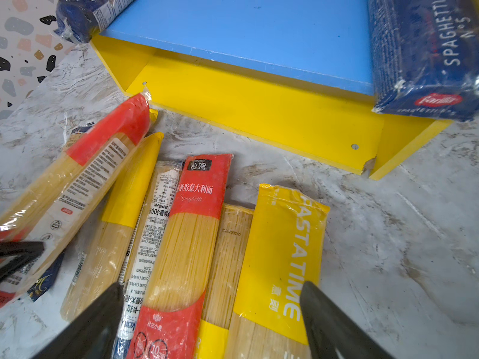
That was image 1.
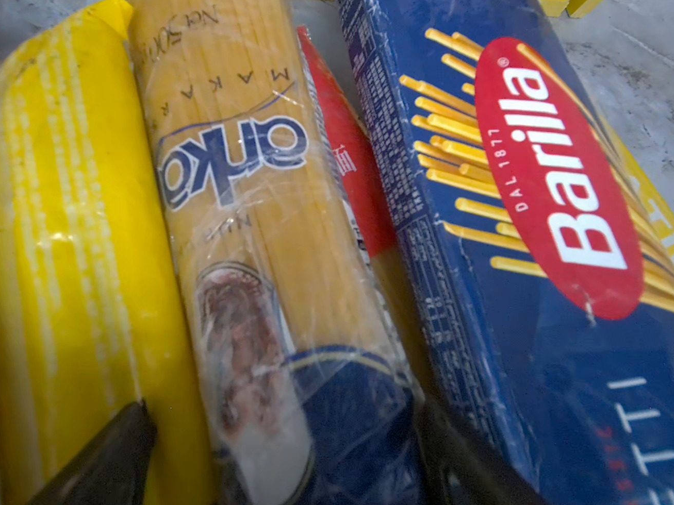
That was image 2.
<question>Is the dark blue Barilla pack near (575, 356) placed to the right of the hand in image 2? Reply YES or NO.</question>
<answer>YES.</answer>
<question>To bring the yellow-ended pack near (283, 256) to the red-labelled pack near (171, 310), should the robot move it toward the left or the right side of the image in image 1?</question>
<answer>Left.</answer>
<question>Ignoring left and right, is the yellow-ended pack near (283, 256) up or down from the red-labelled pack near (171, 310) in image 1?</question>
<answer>Up.</answer>
